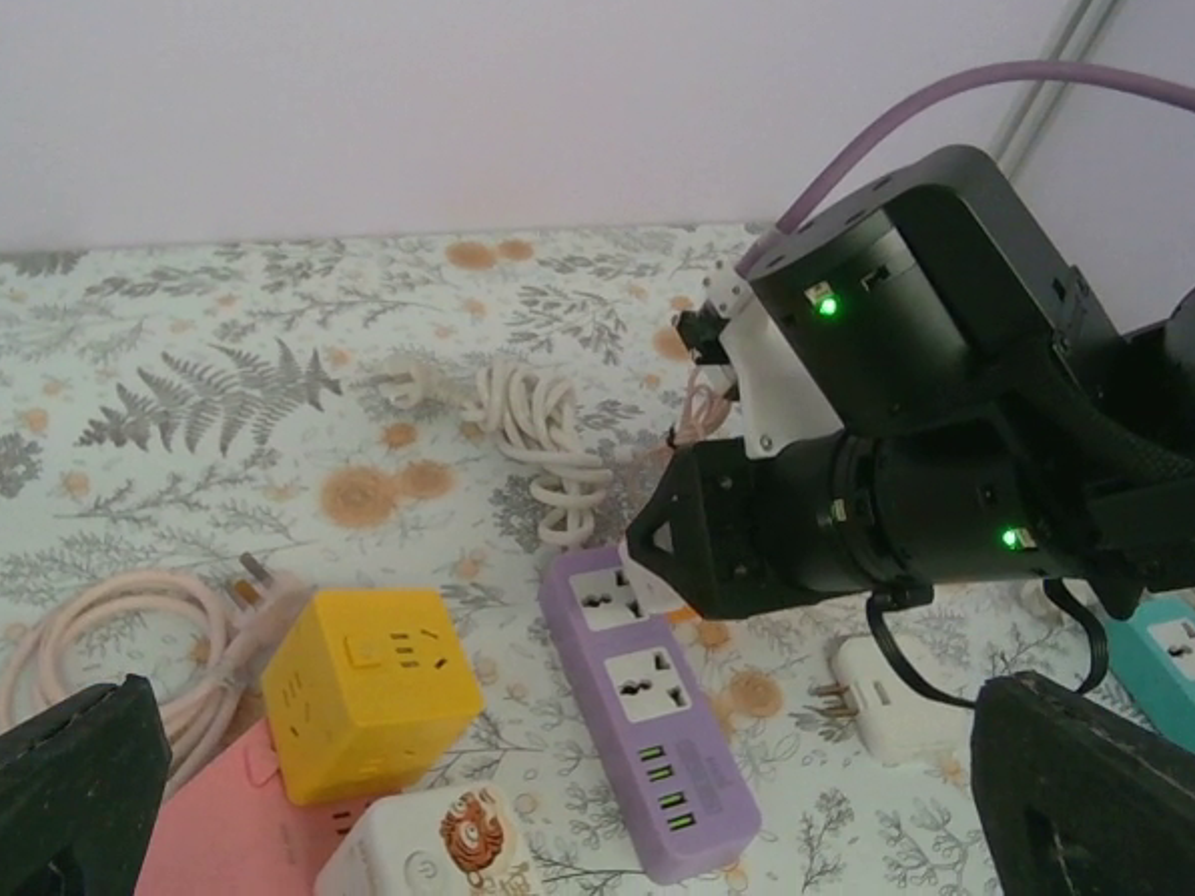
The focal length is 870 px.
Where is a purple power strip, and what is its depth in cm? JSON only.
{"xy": [688, 804], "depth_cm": 37.3}
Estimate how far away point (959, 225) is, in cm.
21.7
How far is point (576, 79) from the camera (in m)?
0.654
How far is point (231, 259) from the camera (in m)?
0.639
